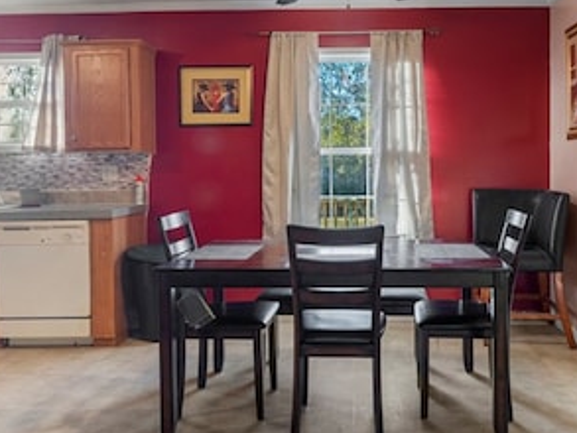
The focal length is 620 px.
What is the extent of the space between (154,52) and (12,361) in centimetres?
238

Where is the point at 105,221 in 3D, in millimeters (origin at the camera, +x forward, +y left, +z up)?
(4384, 1220, -19)

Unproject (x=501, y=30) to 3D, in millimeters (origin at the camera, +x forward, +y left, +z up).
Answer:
(4561, -1648, 1439)

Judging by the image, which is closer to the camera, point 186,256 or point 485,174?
point 186,256

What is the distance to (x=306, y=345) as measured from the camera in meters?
2.71

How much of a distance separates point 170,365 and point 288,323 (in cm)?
202

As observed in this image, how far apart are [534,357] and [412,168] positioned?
1614mm

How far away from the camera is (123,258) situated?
4.53 metres

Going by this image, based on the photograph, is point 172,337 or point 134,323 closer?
point 172,337

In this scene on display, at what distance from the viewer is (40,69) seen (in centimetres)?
487

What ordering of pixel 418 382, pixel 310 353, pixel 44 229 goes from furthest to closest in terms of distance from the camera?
1. pixel 44 229
2. pixel 418 382
3. pixel 310 353

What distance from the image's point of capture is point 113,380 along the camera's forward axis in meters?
3.69

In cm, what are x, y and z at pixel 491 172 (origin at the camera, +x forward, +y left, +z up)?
(466, -158, 35)

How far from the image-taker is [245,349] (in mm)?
4203

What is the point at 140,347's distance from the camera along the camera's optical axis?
14.3ft

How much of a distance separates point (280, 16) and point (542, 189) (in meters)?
2.40

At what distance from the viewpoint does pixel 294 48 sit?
4.70m

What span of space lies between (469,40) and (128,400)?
3.41 meters

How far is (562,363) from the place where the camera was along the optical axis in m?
3.65

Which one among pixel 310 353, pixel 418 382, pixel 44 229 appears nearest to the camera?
pixel 310 353

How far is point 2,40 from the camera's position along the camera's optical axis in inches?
197

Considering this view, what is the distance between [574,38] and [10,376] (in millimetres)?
4083
